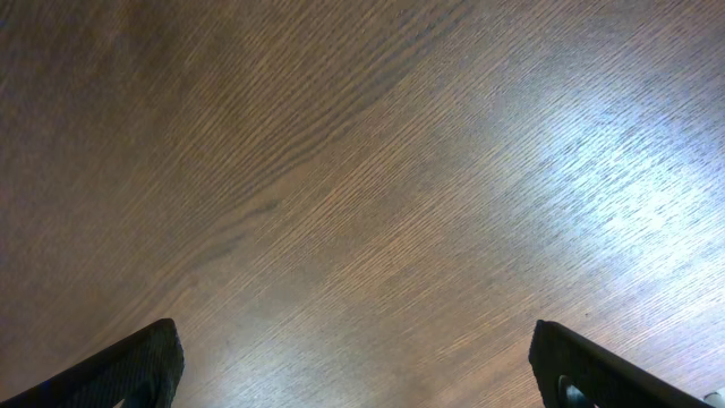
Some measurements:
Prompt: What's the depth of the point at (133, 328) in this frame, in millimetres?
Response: 303

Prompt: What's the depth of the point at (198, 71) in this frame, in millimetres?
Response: 220

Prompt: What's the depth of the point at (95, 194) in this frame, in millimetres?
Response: 255

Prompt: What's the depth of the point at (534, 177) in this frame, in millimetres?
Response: 239

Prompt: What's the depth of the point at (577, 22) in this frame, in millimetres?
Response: 202

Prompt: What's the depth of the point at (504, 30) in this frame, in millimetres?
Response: 205

